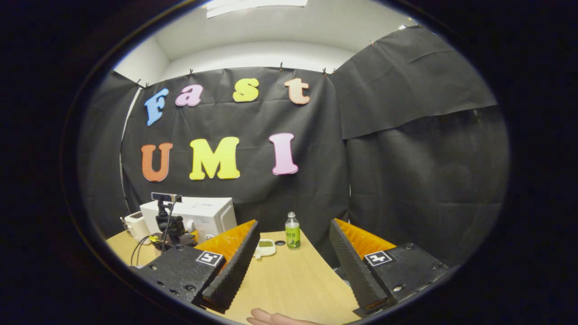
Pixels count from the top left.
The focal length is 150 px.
Q1. Could you work out the distance between the spot at x=360, y=213 and the microwave at pixel x=198, y=215? (in centimetres) Just the number.
A1. 91.0

Q2. The spot at x=275, y=128 is further than the microwave at pixel x=198, y=215 by how much? (in centimetres) Just the number.
A2. 53.4

Q3. What depth does the camera see the spot at x=273, y=228 at? (in centimetres) Just the number.
A3. 86.6

Q4. Between the spot at x=206, y=157 and the spot at x=315, y=110, which is nearer the lens?
A4. spot at x=206, y=157

Q5. How far does the camera sit from the spot at x=360, y=213? (in centimetres) Just the number.
A5. 83.0

